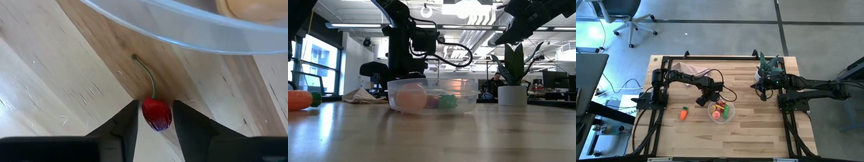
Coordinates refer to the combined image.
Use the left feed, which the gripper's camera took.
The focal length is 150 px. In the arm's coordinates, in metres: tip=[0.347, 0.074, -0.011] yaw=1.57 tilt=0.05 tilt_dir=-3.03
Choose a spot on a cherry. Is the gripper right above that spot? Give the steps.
Cherry: pixel (156, 114)
Spot straight below the gripper: (158, 107)
Error right in the image ≈ -0.001 m
Error up in the image ≈ 0.000 m
Image right, in the arm's axes = (cos(yaw), sin(yaw)) = (cos(1.57), sin(1.57)) = (0.001, 1.000)
Image up, in the arm's axes = (-sin(yaw), cos(yaw)) = (-1.000, 0.001)
Move = error right × image right + error up × image up = -0.001 × (0.001, 1.000) + 0.000 × (-1.000, 0.001) = (0.000, -0.001) m
Target = tip + move = (0.347, 0.074) + (0.000, -0.001) = (0.347, 0.073) m
Length of the move = √(0.000² + (-0.001)²) = 0.001 m
Lined up (within 0.02 m)? 0.001 < 0.02, so yes
